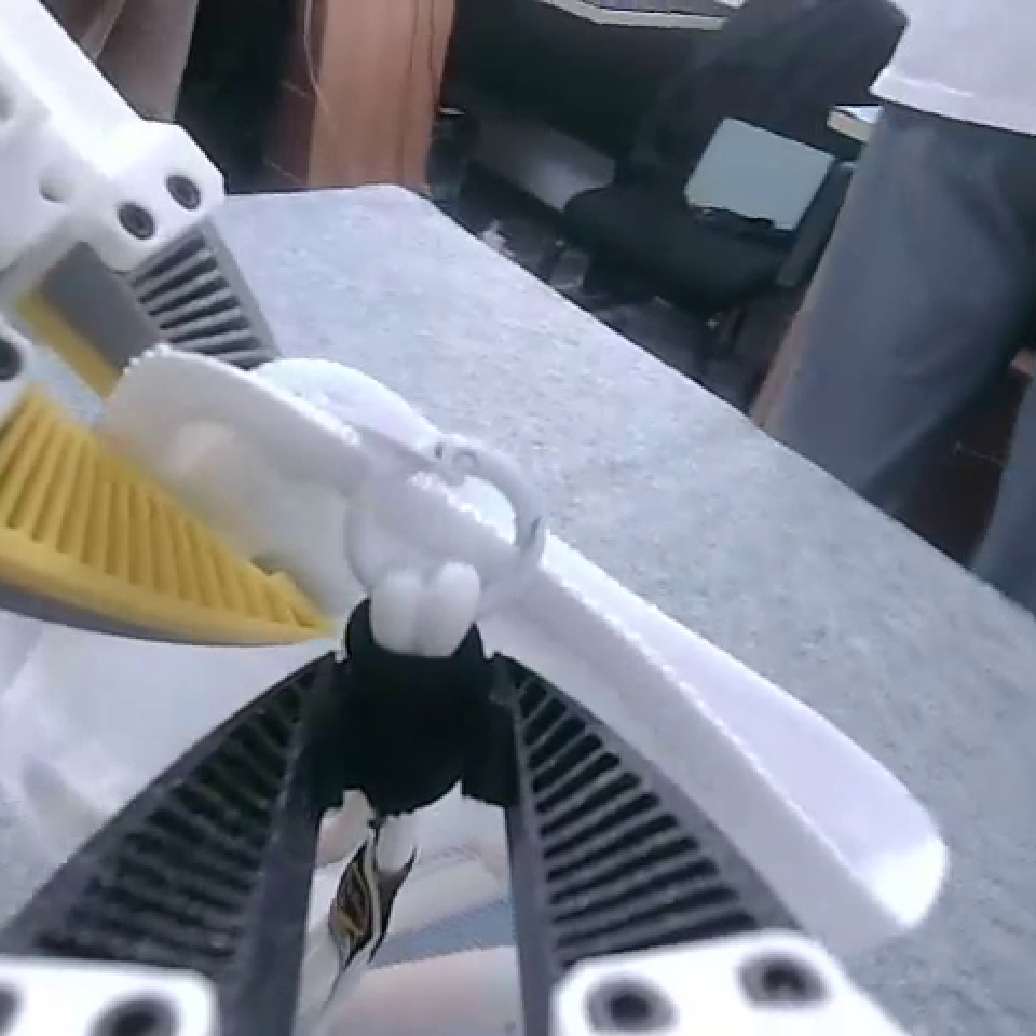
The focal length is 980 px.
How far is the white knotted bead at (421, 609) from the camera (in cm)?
12.7
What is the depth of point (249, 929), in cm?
8.3
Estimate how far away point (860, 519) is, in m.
0.576
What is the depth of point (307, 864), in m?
0.103
